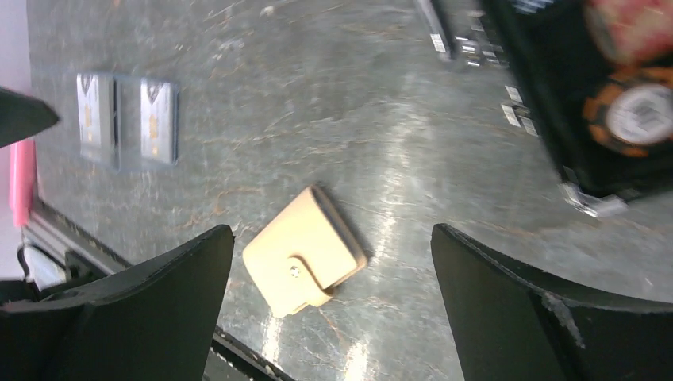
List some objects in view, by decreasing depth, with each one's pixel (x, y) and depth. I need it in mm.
1. pink cylindrical object: [22, 159], 619 mm
2. clear plastic case: [116, 122], 444 mm
3. beige leather wallet: [296, 262], 282 mm
4. black tool case: [553, 58], 172 mm
5. orange round object: [631, 115], 156 mm
6. orange round object: [626, 32], 141 mm

